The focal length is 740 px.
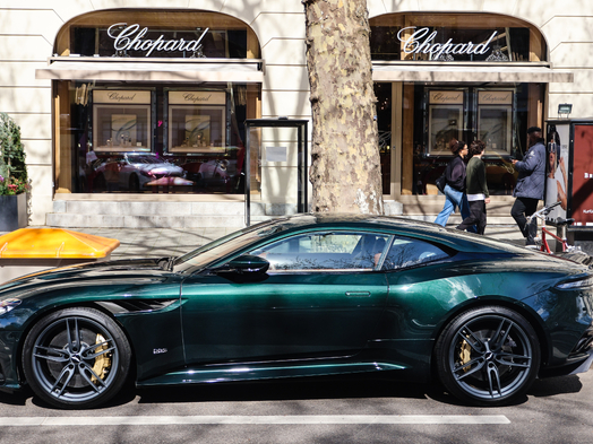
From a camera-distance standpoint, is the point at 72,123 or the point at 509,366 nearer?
the point at 509,366

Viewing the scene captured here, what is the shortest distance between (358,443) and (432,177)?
11796 mm

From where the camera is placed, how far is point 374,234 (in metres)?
5.00

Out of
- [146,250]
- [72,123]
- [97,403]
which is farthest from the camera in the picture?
[72,123]

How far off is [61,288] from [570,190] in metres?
7.72

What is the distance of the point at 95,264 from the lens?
5.61 m

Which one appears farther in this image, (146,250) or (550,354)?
(146,250)

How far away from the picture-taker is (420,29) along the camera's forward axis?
1518cm

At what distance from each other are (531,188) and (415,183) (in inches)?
207

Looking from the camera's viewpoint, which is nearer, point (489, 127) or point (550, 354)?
point (550, 354)

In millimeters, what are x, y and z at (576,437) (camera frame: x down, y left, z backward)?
(1267, -1641, -4380)

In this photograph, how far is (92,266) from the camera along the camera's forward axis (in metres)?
5.55

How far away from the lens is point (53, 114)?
14.7m

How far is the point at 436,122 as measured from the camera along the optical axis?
50.4ft

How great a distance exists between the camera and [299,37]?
1486 centimetres

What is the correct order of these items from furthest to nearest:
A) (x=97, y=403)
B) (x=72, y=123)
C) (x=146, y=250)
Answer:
(x=72, y=123) → (x=146, y=250) → (x=97, y=403)

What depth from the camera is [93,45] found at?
14.8m

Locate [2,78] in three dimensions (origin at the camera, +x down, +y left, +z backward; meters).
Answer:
(-2.83, 5.79, -14.43)

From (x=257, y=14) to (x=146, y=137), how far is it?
11.0 feet

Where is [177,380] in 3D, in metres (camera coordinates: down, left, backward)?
(1.01, 0.76, -4.69)

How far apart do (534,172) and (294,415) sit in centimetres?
689

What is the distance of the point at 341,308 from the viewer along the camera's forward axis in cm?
474

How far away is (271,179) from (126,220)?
4.26 meters
